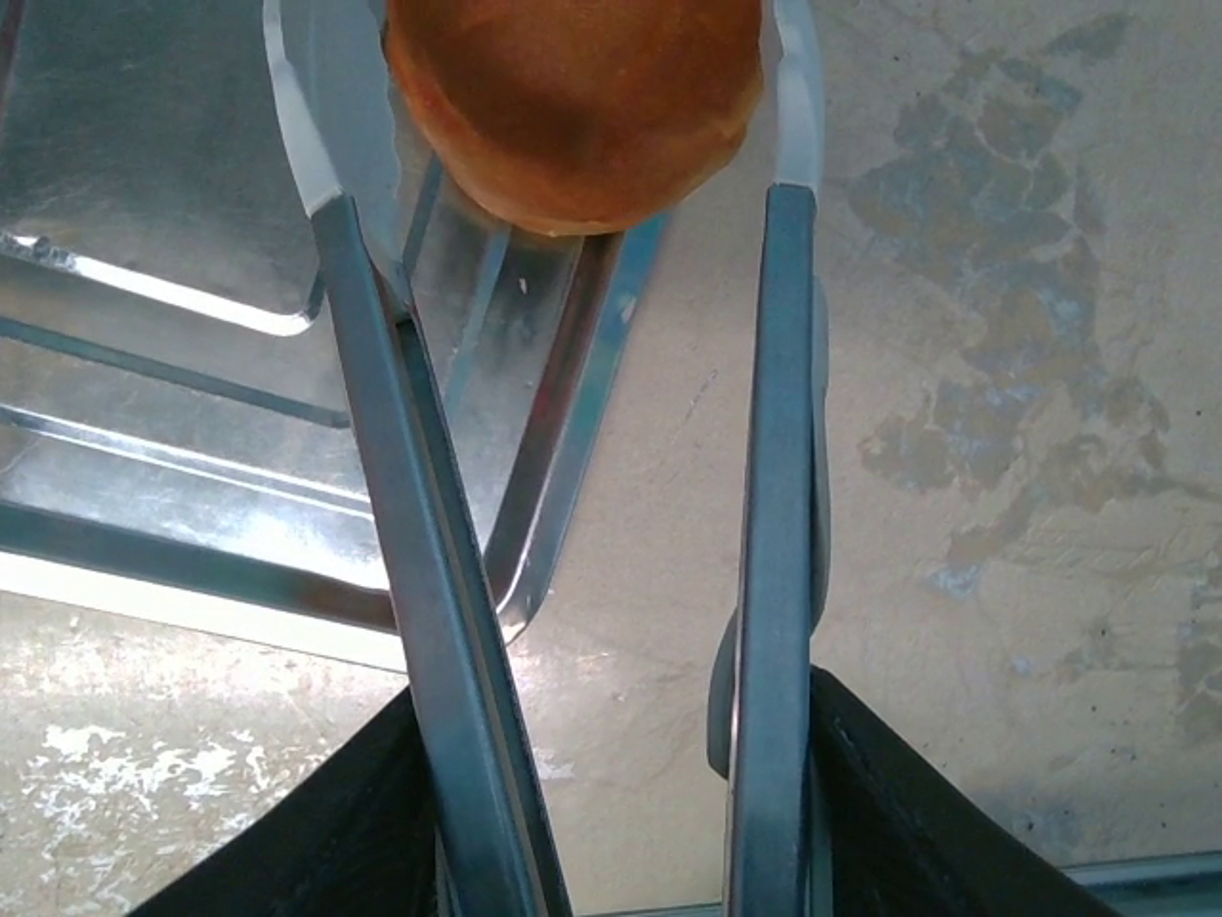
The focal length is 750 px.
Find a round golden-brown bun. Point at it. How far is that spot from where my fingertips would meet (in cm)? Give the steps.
Where the fingertips would meet: pixel (622, 709), depth ≈ 9.6 cm
Round golden-brown bun: pixel (573, 96), depth ≈ 16.3 cm
Ahead = object depth - fingertip depth = 16.3 - 9.6 = 6.7 cm
Right of the fingertips ≈ -1.0 cm
Down from the fingertips ≈ -11.1 cm
Total distance = sqrt(ahead^2 + right^2 + down^2) = sqrt(6.7^2 + (-1.0)^2 + (-11.1)^2) = 13.0 cm
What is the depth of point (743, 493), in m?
0.24
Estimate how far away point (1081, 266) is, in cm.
26.1
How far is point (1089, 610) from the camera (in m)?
0.28
